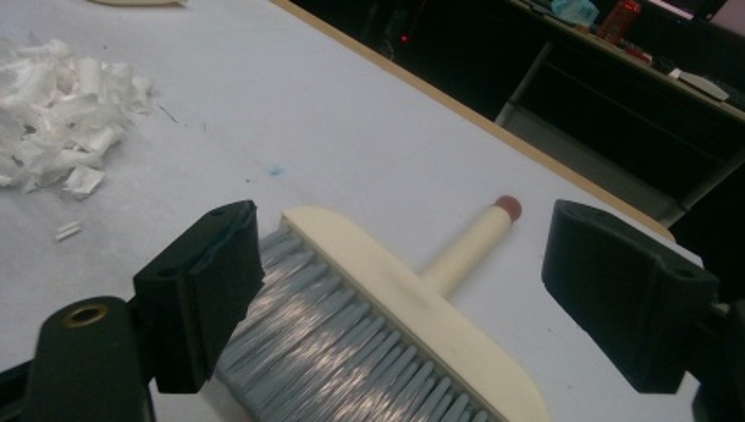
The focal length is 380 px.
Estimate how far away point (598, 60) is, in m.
1.03
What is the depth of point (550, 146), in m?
1.59
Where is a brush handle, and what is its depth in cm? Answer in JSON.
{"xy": [461, 257], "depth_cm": 25.6}
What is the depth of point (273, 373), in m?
0.14
